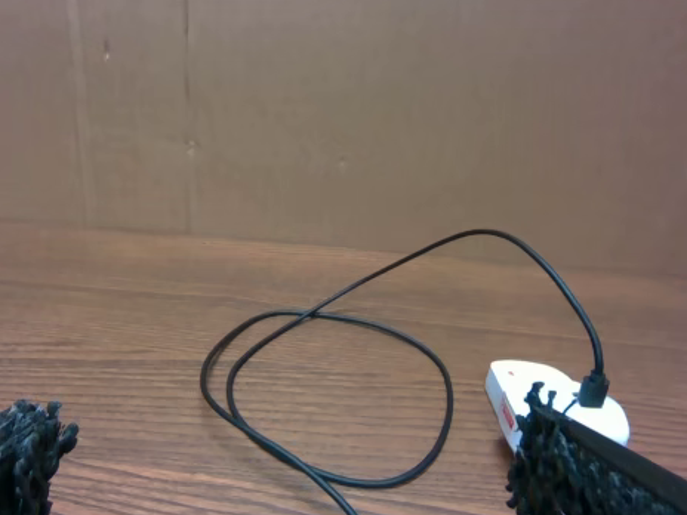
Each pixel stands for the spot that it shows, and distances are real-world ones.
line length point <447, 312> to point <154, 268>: 33.0 cm
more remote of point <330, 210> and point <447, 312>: point <330, 210>
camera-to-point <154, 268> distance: 53.6 cm
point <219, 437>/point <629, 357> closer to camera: point <219, 437>
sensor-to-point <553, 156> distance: 60.0 cm
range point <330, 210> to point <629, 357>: 35.4 cm
